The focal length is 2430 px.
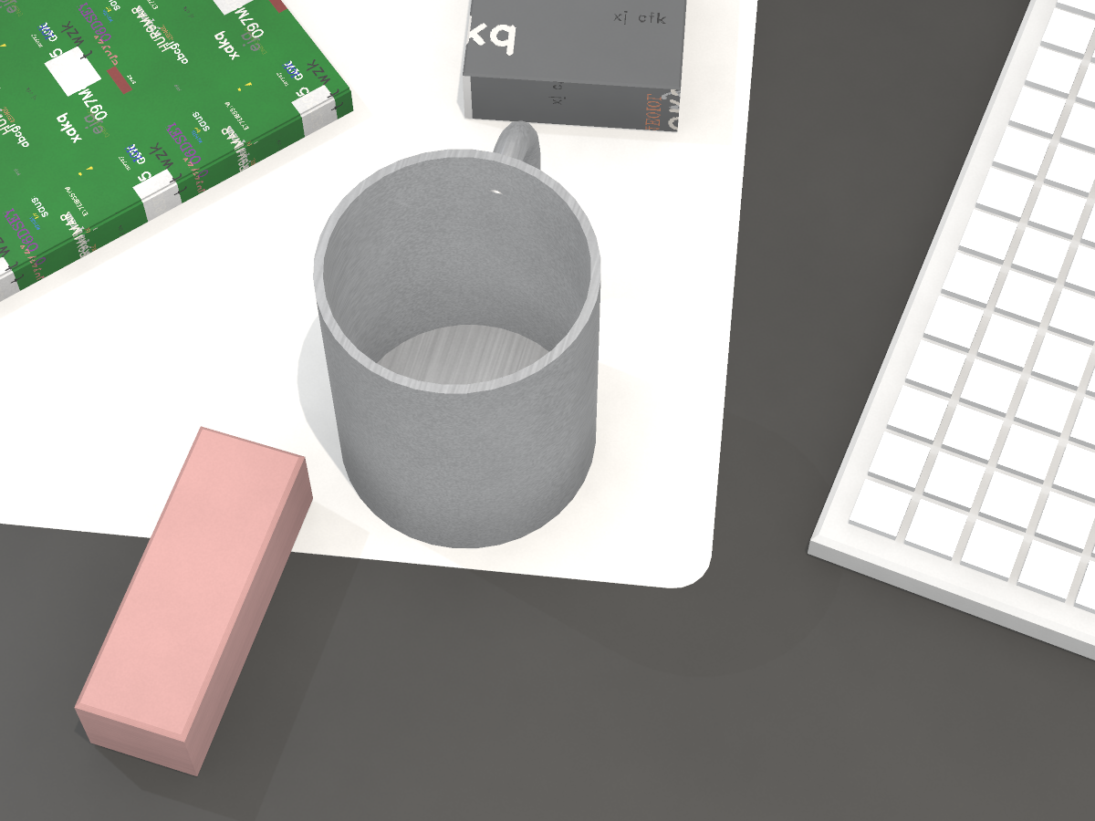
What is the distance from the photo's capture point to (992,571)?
776 millimetres

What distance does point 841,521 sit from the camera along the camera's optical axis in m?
0.788

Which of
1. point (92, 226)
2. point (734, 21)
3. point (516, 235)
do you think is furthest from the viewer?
point (734, 21)

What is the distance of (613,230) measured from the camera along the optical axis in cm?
85.9

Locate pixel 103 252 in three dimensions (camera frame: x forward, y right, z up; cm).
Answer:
(85.5, -15.6, 5.6)

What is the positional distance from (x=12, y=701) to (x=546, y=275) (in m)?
0.219

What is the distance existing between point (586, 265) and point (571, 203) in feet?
0.067

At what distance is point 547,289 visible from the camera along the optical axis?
795 millimetres

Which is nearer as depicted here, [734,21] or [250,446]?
[250,446]

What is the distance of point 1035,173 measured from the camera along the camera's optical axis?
0.850 meters

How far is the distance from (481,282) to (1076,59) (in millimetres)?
237

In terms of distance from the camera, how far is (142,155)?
0.859m

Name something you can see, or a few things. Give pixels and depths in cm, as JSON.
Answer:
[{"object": "block", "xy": [196, 601], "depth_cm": 75.4}]

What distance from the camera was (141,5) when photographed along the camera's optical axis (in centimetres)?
89.1

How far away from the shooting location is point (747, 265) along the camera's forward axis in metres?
0.852

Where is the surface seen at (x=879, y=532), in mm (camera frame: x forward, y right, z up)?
(784, 107, -39)

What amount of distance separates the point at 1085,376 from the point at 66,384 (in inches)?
13.60

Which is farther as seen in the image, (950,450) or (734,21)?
(734,21)
